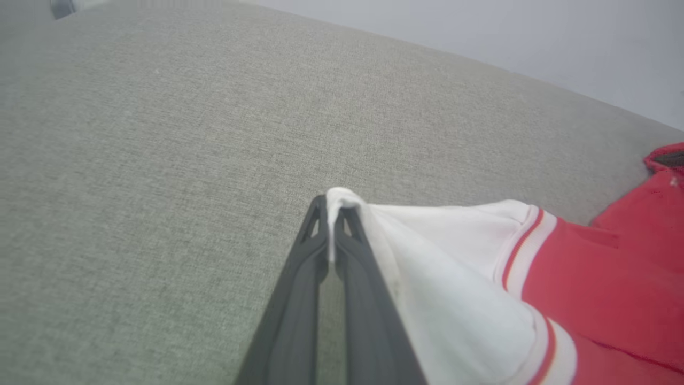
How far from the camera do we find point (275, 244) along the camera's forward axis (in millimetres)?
141

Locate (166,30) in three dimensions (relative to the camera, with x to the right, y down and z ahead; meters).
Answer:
(-0.183, -0.159, 0.263)

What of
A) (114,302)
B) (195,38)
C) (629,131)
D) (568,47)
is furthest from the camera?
(568,47)

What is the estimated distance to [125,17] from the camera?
275 millimetres

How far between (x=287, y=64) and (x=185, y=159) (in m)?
0.139

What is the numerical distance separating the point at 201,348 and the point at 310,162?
116 mm

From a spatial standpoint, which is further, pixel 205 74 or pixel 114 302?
pixel 205 74

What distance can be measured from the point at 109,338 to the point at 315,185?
0.122m

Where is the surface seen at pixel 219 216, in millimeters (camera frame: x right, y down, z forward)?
(-68, 18, 144)

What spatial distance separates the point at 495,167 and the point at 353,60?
17.6 cm

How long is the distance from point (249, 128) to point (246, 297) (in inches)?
4.49

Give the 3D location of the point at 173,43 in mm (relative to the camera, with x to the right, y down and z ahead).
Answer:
(-163, -135, 244)

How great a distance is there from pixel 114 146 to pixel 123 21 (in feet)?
0.695

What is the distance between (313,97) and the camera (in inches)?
8.69

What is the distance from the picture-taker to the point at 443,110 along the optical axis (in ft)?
0.798

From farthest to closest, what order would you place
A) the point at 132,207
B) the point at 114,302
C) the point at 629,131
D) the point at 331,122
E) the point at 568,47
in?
the point at 568,47, the point at 629,131, the point at 331,122, the point at 132,207, the point at 114,302

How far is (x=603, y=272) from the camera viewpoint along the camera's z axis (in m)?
0.149

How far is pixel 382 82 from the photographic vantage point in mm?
256

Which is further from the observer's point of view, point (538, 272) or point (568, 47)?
point (568, 47)

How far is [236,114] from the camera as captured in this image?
0.631 ft

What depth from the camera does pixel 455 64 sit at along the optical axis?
0.321m

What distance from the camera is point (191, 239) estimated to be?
13.5 cm

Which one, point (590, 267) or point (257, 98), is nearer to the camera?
point (590, 267)
